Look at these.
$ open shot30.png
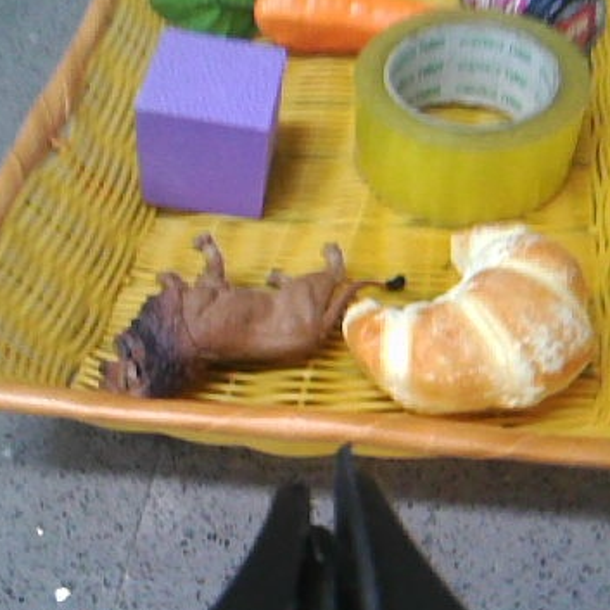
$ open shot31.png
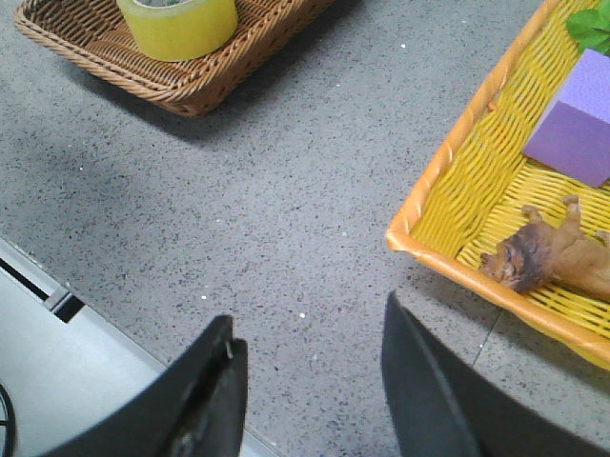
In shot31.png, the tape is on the left.
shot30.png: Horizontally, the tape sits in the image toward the right.
